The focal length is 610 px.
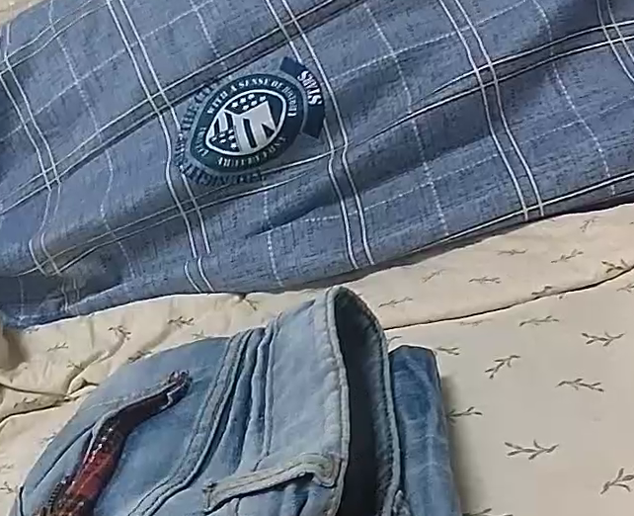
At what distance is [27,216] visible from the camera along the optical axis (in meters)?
0.634

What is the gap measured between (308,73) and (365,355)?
1.252 feet

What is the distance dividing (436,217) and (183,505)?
36.7 cm

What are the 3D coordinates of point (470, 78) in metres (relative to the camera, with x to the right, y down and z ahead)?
(0.147, -0.170, 0.539)

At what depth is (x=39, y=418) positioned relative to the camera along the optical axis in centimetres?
51.0

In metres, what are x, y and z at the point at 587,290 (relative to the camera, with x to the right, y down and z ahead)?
(0.190, 0.012, 0.396)

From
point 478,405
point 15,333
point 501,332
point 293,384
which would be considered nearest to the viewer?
point 293,384

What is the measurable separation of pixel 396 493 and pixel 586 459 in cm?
10.5

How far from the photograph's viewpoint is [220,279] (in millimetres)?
577

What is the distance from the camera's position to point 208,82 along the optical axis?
61.6 centimetres

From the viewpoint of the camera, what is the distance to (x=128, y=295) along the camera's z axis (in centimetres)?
60.3

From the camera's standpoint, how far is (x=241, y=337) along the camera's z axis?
335mm

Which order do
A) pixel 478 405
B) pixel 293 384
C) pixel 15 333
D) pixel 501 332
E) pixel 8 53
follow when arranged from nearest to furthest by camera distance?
pixel 293 384
pixel 478 405
pixel 501 332
pixel 15 333
pixel 8 53

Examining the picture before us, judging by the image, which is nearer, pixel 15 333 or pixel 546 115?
pixel 546 115

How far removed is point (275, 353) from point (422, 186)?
0.956 feet

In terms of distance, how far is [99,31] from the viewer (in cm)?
63.6

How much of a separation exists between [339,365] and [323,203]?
0.322 m

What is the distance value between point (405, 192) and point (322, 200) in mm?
78

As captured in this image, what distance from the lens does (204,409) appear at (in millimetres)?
284

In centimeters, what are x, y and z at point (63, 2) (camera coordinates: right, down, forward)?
(-28.6, -33.3, 66.1)

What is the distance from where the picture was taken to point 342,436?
0.218 meters

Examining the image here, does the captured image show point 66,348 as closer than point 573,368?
No
